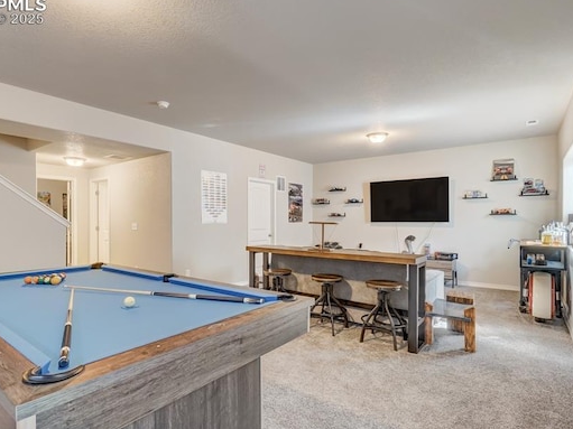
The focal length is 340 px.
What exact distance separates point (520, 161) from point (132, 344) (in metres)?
6.65

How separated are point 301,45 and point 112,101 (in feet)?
7.59

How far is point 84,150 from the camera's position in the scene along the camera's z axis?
4.93m

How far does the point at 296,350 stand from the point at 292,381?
23.8 inches

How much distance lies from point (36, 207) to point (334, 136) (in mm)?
4202

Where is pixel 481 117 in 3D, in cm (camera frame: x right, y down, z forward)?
(249, -125, 462)

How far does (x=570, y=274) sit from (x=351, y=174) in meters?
4.29

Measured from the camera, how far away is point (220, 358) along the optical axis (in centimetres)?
120

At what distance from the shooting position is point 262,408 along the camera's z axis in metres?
2.12

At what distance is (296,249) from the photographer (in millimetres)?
3940

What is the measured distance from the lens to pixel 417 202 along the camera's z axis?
22.3 feet

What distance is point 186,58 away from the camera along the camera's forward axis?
9.19 ft

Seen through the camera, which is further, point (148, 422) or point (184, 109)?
point (184, 109)

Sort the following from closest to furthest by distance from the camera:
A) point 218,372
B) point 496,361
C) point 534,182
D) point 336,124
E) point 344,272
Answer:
point 218,372 → point 496,361 → point 344,272 → point 336,124 → point 534,182

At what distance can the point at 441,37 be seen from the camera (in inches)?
103

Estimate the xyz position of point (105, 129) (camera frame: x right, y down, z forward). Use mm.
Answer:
(-2204, -1036, 4081)

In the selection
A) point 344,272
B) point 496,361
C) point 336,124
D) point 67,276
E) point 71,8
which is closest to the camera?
point 71,8

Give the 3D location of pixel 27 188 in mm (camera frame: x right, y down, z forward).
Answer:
(-3803, -377, 4816)

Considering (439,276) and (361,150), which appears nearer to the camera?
(439,276)

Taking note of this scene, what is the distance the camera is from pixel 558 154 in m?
5.48

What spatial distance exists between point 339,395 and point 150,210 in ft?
13.3

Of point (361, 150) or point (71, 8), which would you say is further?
point (361, 150)

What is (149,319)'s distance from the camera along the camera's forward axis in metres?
1.40
